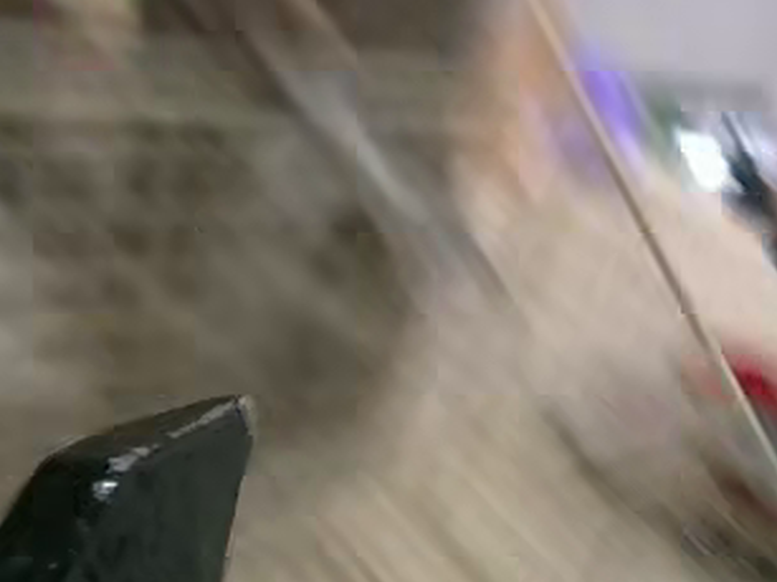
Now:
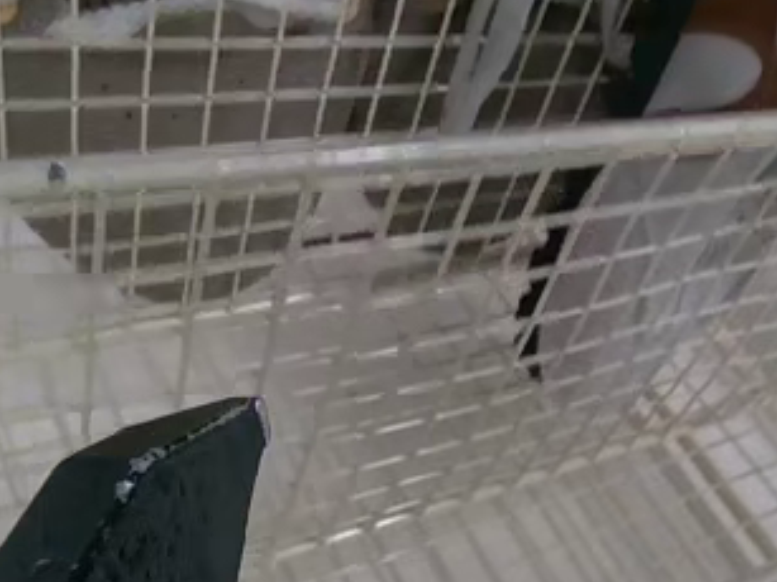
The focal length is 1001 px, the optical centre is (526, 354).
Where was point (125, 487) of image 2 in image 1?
on the gripper
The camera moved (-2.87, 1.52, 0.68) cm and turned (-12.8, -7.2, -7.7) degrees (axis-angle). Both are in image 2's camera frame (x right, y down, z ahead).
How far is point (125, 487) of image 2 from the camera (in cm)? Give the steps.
Match in image 1: it moves with the camera, so can't triangulate
Depth by eye ≈ 7.0 cm
